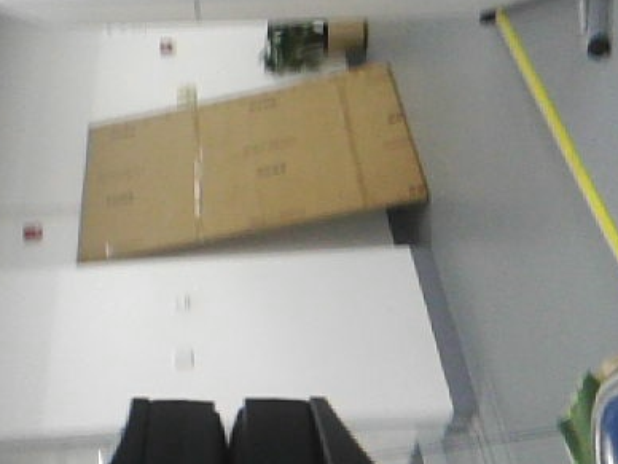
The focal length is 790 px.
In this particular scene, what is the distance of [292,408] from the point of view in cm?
11.0

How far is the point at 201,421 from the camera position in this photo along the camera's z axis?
0.103 m

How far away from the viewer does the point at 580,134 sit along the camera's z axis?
98.36 inches

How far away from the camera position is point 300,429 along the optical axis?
10.4cm

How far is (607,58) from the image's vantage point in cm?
233.5

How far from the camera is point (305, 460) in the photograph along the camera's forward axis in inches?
3.89

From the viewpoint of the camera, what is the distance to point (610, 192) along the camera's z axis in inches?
92.64

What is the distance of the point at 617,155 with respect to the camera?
2.306 metres
